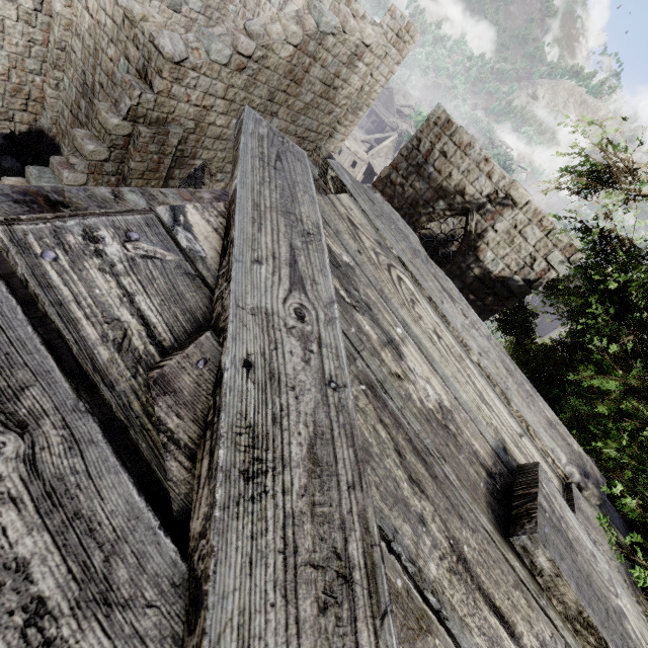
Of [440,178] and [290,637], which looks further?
[440,178]

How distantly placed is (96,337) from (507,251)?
11.0 m

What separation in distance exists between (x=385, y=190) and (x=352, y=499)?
11402 mm

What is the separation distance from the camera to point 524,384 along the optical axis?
118 inches

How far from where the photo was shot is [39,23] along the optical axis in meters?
10.3

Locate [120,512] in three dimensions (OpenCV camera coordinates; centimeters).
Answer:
(-51, 47, 81)

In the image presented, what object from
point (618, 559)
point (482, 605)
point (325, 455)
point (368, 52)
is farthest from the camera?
point (368, 52)

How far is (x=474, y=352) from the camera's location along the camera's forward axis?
270 centimetres

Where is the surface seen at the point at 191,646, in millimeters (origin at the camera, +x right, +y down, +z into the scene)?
(-297, 726, 729)

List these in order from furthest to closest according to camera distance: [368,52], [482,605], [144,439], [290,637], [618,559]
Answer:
1. [368,52]
2. [618,559]
3. [482,605]
4. [144,439]
5. [290,637]

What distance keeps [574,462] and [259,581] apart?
3.11 meters

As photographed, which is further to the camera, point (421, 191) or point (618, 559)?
point (421, 191)

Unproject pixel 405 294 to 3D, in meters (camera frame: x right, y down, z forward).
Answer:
(0.64, -0.23, 2.54)

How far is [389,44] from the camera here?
1380 cm

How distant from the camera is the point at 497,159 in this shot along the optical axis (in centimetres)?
4803

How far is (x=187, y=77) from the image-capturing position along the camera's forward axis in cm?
957

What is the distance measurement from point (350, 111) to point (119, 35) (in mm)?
9593

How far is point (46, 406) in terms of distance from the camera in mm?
842

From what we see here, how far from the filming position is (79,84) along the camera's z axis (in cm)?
1114

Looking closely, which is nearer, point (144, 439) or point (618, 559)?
point (144, 439)

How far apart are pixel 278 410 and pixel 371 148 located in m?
45.4

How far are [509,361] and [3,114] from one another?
17.5 m

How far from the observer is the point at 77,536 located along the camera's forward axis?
75 cm
